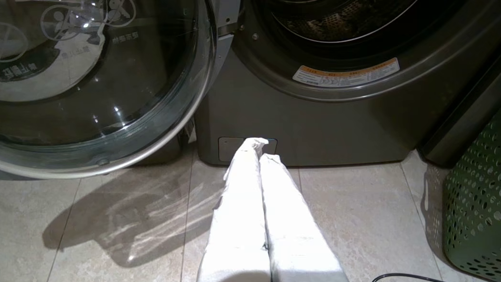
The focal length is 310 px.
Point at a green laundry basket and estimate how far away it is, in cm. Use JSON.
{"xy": [490, 218], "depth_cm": 66.3}
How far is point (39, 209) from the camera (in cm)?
91.1
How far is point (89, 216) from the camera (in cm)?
90.1
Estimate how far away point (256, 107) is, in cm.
77.3
